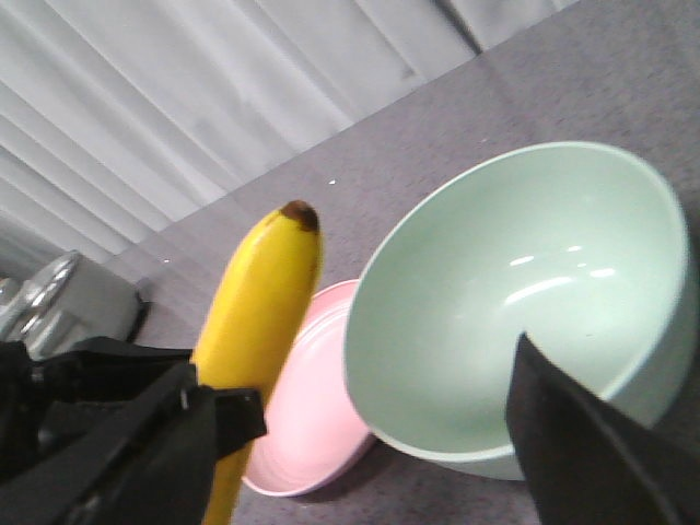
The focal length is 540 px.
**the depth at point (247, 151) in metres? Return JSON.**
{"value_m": 0.953}

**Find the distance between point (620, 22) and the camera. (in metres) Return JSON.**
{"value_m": 0.536}

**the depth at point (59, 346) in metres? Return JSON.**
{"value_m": 0.825}

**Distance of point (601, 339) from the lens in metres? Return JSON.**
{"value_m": 0.320}

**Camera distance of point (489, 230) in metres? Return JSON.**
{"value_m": 0.375}

